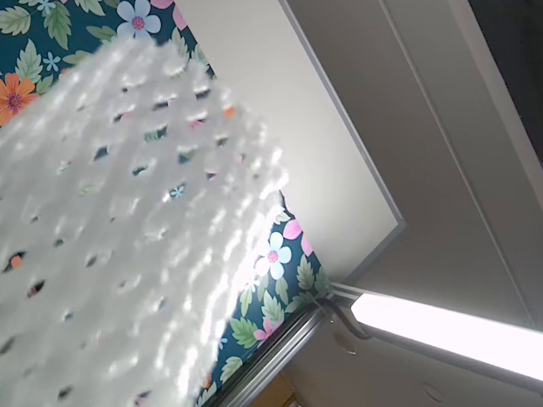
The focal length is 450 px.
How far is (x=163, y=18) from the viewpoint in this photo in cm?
80.2

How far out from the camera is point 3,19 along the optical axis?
62.4cm

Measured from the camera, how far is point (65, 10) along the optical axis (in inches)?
27.07

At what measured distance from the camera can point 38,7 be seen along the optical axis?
2.160 ft

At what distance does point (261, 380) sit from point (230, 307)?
0.903 meters

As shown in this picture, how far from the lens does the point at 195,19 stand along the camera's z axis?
0.875m

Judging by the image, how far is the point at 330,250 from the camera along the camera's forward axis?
3.600ft

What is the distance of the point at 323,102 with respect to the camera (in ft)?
3.571

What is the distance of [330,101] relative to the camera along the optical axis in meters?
1.100

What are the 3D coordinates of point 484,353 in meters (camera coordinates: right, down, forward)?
(0.268, 0.192, 0.786)

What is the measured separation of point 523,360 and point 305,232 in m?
0.403

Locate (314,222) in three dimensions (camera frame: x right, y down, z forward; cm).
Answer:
(7.5, 3.6, 106.8)

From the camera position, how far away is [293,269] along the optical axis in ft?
3.373

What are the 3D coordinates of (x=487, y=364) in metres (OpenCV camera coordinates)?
(0.268, 0.201, 0.774)
